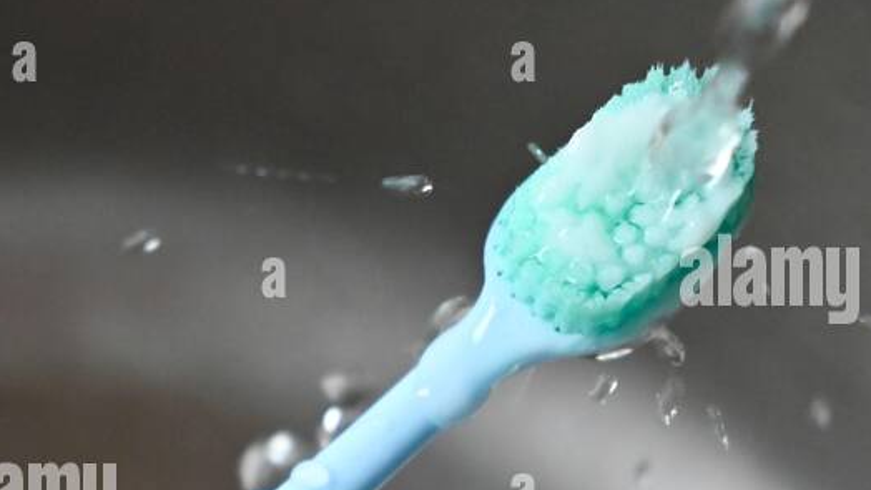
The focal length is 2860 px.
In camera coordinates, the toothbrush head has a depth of 303 millimetres.
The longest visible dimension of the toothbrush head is 33 millimetres.
